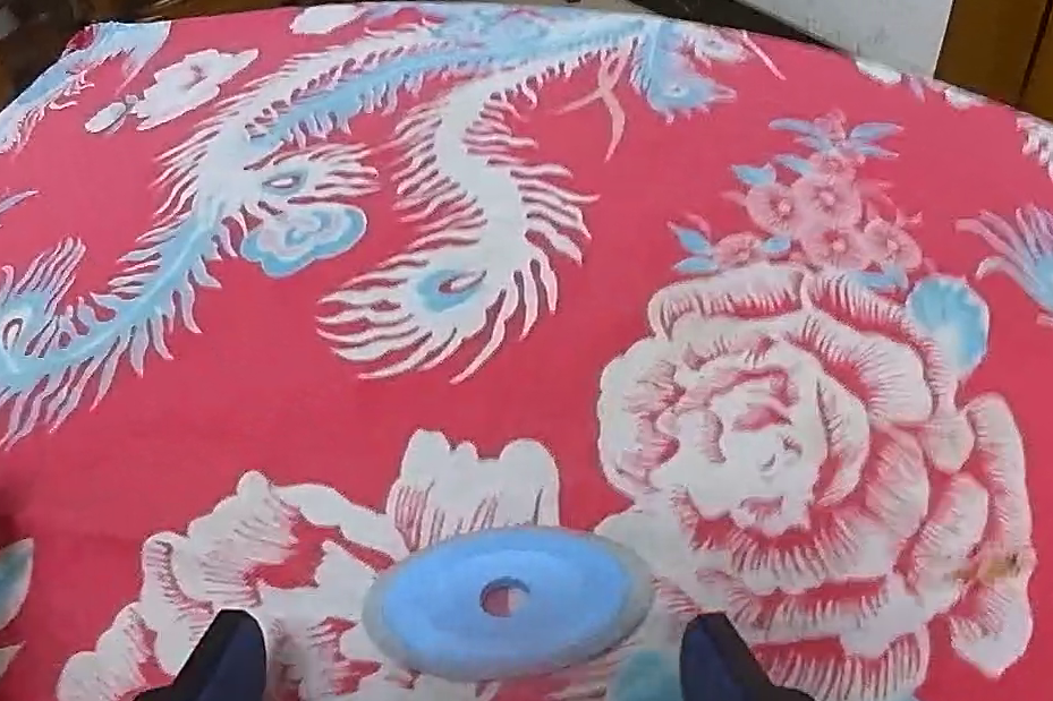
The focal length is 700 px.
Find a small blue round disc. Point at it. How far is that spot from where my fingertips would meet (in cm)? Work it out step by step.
Where the fingertips would meet: pixel (480, 632), depth ≈ 12.9 cm
Small blue round disc: pixel (501, 601), depth ≈ 12.9 cm
Forward = object depth - fingertip depth = 12.9 - 12.9 = 0.0 cm
Right of the fingertips ≈ 0.4 cm
Down from the fingertips ≈ -0.6 cm
Distance = sqrt(forward^2 + right^2 + down^2) = sqrt(0.0^2 + 0.4^2 + (-0.6)^2) = 0.7 cm
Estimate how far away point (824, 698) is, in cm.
11.4
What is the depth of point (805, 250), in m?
0.177
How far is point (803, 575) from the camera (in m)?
0.127
